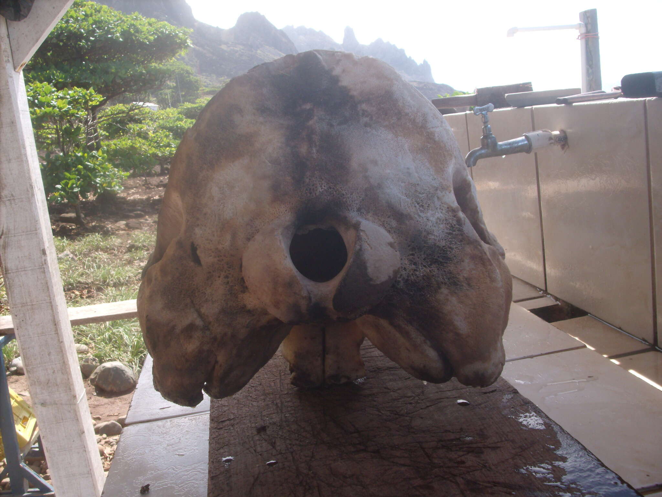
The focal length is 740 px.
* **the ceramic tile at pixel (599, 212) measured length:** 33.3 cm
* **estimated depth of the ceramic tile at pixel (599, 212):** 111.9 cm
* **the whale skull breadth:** 34.6 cm
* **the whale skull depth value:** 78.6 cm
